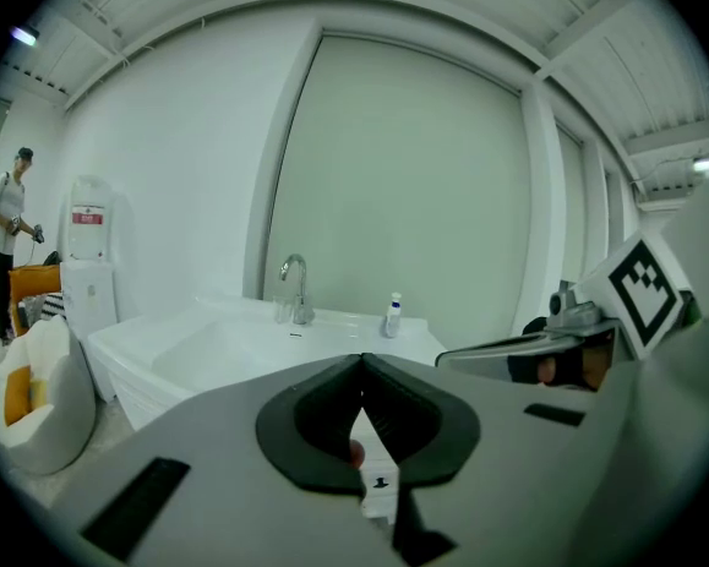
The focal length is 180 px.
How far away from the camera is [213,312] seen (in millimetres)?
603

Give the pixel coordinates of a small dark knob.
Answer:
(381,485)

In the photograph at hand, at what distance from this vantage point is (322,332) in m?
0.652

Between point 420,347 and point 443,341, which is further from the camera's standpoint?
point 443,341

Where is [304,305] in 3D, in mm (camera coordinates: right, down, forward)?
(-174, 77, 630)

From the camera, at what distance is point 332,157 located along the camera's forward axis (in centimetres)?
77.3

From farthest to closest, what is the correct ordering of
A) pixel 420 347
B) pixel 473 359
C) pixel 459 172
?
pixel 459 172 → pixel 420 347 → pixel 473 359

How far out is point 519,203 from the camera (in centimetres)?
87.4

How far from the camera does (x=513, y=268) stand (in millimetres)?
942

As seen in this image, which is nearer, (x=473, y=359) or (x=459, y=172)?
(x=473, y=359)

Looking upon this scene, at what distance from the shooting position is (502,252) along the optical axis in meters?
0.917

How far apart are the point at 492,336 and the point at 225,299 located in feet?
4.870

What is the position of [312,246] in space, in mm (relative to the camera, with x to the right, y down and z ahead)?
(-195, -171, 841)

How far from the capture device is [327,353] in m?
0.614

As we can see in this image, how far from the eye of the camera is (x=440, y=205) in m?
0.845

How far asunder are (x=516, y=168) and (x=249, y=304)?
5.587 ft

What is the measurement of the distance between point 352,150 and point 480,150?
778 mm

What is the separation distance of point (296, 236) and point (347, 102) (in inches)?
30.56
